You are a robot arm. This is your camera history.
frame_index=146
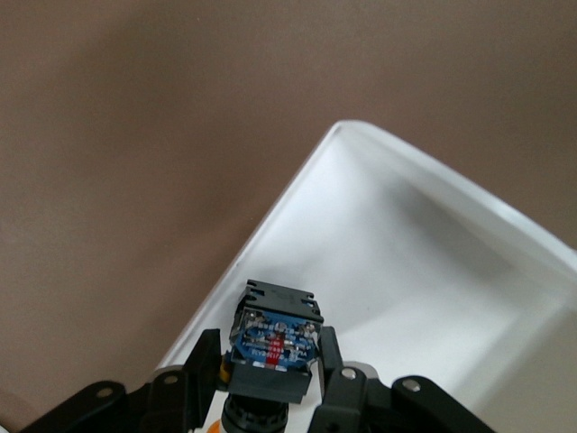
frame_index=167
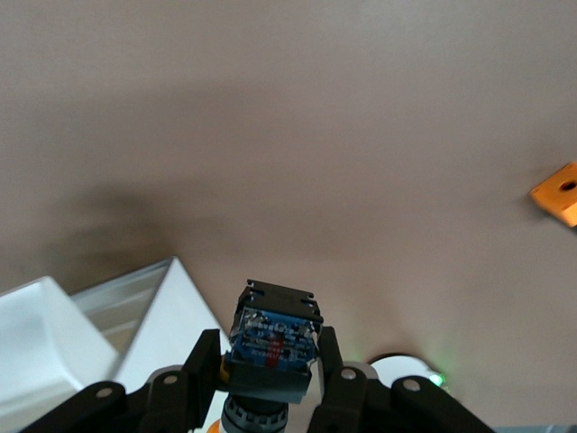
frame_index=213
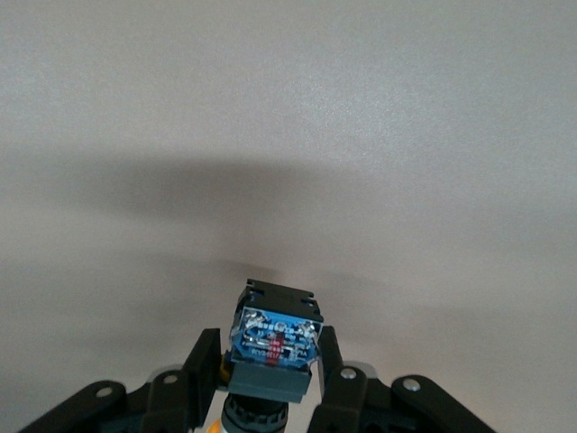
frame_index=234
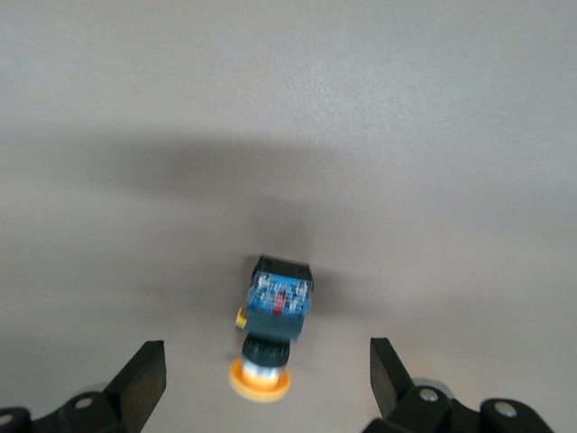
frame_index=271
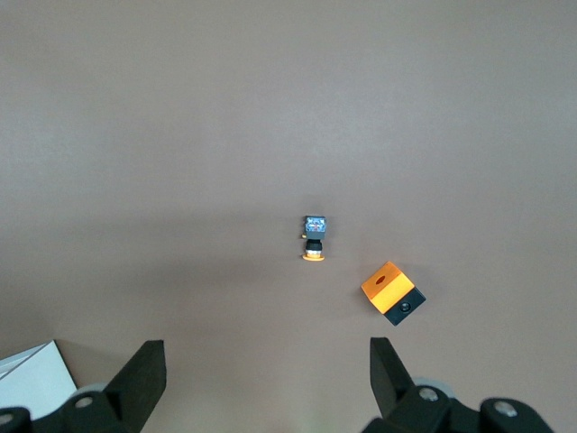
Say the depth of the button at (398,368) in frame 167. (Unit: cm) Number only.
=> 68.2
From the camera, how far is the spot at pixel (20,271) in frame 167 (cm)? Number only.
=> 59.9
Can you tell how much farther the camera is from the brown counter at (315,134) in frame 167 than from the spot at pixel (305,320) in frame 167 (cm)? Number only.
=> 36.2
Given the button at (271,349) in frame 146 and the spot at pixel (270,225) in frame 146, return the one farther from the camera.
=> spot at pixel (270,225) in frame 146
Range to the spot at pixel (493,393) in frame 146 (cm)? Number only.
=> 26.7
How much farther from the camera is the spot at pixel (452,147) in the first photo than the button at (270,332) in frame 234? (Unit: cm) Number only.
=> 19.5
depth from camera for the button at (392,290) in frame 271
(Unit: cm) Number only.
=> 57.6
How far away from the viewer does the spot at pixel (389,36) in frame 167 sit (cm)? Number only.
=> 44.7
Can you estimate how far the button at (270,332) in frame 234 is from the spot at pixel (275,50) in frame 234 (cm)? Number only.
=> 15.4
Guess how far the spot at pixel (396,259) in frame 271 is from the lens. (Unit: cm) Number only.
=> 64.3
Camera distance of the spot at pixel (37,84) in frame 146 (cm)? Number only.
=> 32.7
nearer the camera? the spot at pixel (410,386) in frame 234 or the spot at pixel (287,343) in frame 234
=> spot at pixel (410,386) in frame 234
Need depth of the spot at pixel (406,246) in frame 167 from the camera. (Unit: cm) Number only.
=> 58.7
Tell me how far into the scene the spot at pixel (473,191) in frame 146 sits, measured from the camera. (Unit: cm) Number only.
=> 30.7
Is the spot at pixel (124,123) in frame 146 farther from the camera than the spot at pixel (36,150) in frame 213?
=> yep
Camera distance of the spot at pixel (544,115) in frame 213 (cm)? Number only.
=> 18.8
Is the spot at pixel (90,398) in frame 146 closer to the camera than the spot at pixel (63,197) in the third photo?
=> yep
